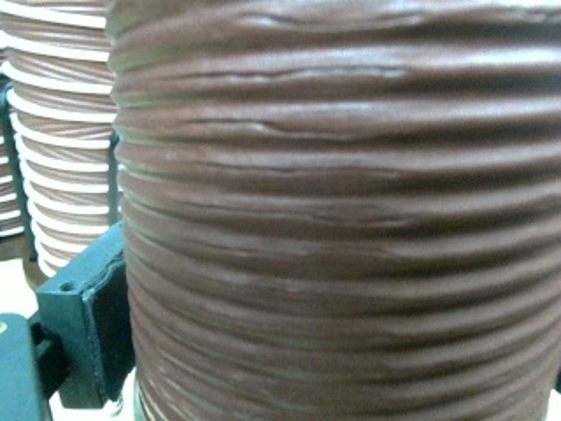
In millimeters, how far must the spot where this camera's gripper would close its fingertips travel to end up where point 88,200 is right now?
167

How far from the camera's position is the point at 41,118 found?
20.2 centimetres

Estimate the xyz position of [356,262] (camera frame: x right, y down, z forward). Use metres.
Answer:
(0.009, 0.006, 0.045)

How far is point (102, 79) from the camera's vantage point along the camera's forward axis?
195 millimetres

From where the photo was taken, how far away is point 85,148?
0.684ft

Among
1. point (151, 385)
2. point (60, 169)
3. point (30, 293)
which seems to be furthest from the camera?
point (30, 293)

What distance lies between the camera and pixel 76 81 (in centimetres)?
19.3

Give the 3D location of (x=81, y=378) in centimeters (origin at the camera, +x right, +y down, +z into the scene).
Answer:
(-3.5, 3.0, 6.9)

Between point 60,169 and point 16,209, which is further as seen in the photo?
point 16,209

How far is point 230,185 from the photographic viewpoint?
4.7 cm

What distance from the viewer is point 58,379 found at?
0.218 feet

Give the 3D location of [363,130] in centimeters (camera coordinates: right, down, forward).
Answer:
(0.9, -0.9, 4.2)

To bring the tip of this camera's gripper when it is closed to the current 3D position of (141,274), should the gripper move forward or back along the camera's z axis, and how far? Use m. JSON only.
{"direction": "back", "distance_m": 0.053}

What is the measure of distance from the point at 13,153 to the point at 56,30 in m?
0.092

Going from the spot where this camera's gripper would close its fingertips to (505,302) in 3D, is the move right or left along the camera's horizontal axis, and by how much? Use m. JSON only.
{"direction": "right", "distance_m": 0.018}

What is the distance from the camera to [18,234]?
28.3 centimetres

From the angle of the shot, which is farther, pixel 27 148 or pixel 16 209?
pixel 16 209

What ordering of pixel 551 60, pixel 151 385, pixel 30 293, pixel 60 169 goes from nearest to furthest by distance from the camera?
pixel 551 60 → pixel 151 385 → pixel 60 169 → pixel 30 293

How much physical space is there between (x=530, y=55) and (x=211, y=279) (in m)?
0.047

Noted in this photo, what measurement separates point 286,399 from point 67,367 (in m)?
0.042

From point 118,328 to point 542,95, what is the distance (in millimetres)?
77

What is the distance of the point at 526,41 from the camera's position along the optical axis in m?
0.042

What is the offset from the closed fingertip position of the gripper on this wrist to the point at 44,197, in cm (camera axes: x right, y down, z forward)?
(-15.0, -1.4, 11.4)

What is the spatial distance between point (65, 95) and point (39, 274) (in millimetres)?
128

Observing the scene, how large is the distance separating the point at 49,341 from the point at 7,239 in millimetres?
265

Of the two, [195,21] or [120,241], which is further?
[120,241]

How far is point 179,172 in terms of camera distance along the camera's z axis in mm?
50
